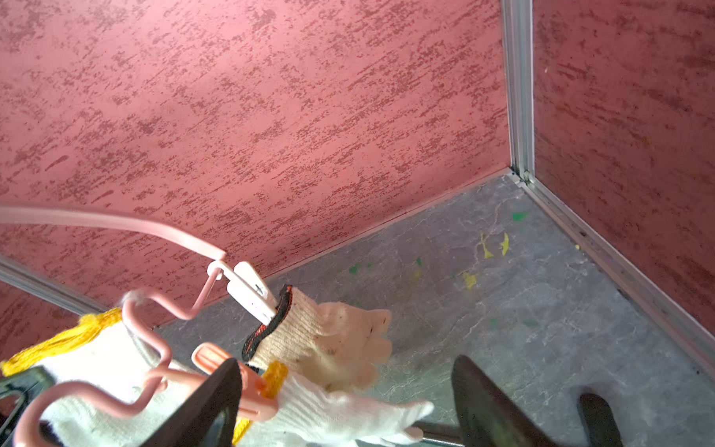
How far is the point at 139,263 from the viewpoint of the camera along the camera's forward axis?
0.672 m

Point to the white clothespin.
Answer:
(253, 295)

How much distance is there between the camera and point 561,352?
15.04 inches

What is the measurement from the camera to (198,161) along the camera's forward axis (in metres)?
0.519

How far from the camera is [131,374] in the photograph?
0.174 metres

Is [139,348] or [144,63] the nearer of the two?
[139,348]

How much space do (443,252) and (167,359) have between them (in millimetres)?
493

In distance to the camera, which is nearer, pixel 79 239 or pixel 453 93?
pixel 453 93

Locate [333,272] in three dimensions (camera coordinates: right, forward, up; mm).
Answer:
(-60, 651, -113)

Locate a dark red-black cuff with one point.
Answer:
(282,312)

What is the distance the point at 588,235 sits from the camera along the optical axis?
0.500 metres

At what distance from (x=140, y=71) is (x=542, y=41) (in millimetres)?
649

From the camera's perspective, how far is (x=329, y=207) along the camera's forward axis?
2.106 ft

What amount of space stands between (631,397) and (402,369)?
278 mm

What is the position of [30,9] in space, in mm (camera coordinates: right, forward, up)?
(-459, 345, 279)

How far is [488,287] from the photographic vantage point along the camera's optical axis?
47.6cm

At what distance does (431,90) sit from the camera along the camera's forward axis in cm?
51.2

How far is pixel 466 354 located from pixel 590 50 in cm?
43.2

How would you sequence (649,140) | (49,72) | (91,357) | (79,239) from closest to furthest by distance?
(91,357)
(649,140)
(49,72)
(79,239)
